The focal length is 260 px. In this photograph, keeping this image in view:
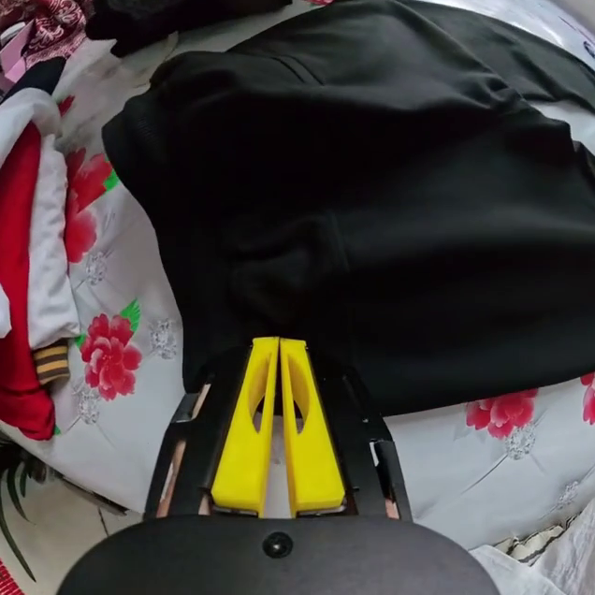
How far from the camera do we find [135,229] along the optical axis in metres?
0.223

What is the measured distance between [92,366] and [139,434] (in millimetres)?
89

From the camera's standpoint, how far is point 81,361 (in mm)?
211

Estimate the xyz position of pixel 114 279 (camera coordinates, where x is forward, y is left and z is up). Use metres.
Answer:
(0.219, 0.176, 0.024)

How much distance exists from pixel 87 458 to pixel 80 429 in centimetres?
3.5

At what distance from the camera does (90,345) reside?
0.698 feet

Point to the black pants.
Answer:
(412, 193)

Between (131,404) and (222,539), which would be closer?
(222,539)

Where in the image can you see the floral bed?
[524, 445]

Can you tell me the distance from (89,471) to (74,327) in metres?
0.164

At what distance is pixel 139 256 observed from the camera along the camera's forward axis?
218mm

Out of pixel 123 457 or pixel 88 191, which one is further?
pixel 88 191

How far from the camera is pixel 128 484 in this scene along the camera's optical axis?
18.1 cm

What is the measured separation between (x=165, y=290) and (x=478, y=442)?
0.289 m

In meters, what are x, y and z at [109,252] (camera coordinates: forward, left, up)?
(0.224, 0.187, 0.053)

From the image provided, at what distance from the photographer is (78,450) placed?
193 millimetres

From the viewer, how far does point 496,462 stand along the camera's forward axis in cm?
15.0

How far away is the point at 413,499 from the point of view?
0.153m
